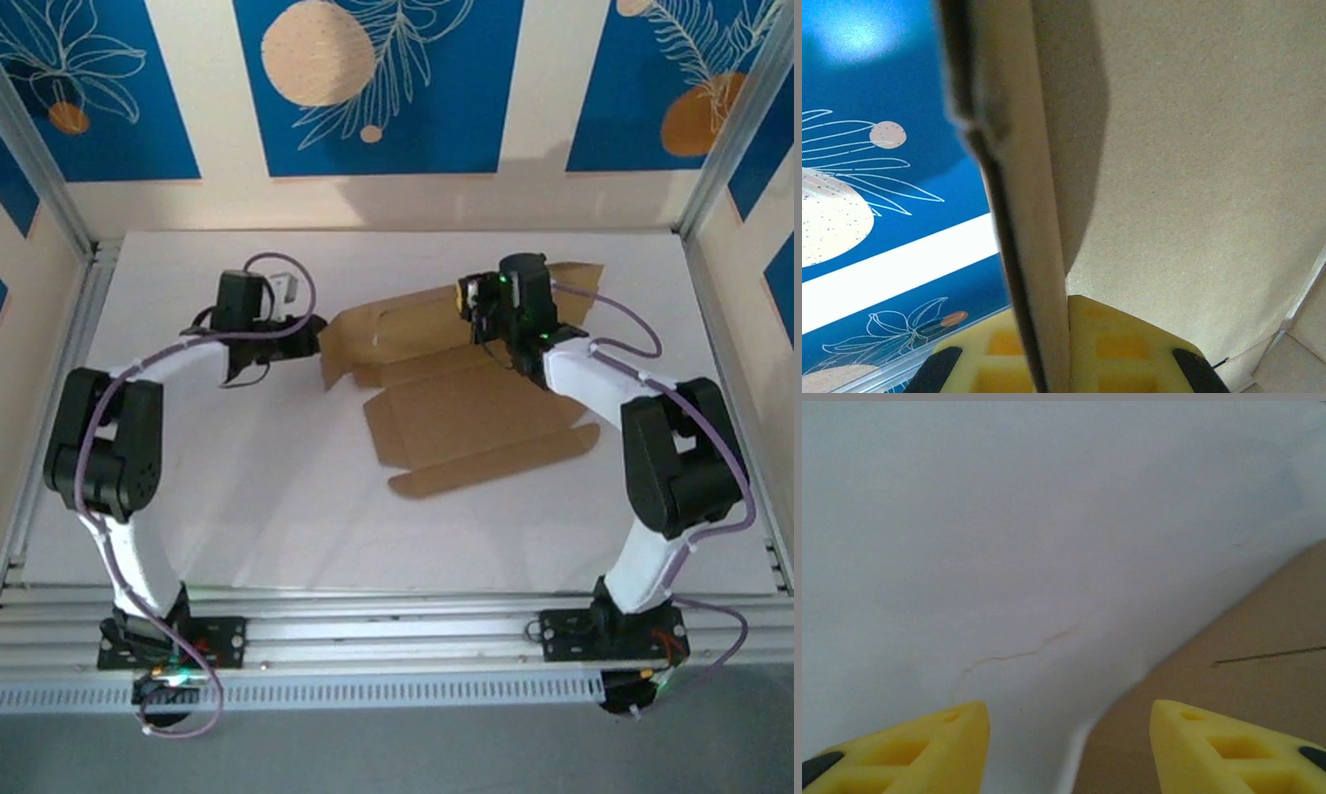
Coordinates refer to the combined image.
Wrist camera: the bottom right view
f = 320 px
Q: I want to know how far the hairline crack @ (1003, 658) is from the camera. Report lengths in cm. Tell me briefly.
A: Roughly 16.7 cm.
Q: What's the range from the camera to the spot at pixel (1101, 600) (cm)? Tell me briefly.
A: 20.5 cm from the camera.
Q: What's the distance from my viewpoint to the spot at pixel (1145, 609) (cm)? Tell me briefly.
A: Close to 22.0 cm.
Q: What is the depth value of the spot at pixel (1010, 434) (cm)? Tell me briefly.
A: Close to 20.1 cm.
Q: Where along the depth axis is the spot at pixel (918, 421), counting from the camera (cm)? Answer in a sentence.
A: It's about 17.5 cm away.
